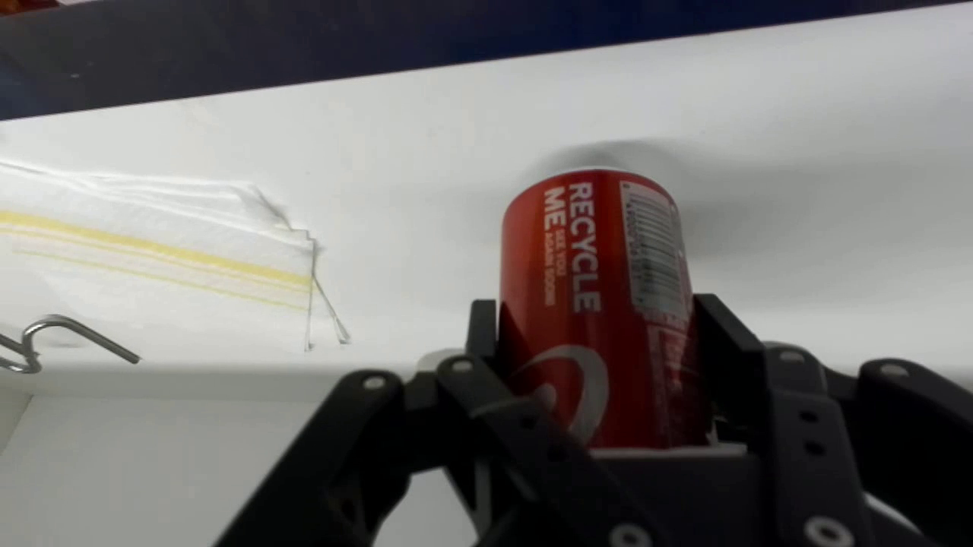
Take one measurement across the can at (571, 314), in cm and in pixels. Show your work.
Actual span ≈ 5.2 cm
Edges: (499, 322), (692, 301)
Apparent span = √((692 − 499)² + (322 − 301)²) = 194 px
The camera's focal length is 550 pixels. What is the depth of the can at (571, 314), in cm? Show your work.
Depth = focal length × actual span ÷ apparent span = 550 × 5.2 ÷ 194 = 14.7 cm
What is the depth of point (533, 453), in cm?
8.5
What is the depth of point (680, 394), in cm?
13.0
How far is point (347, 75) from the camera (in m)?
0.171
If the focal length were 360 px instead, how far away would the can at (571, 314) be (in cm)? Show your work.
Depth = focal length × actual span ÷ apparent span = 360 × 5.2 ÷ 194 = 9.6 cm
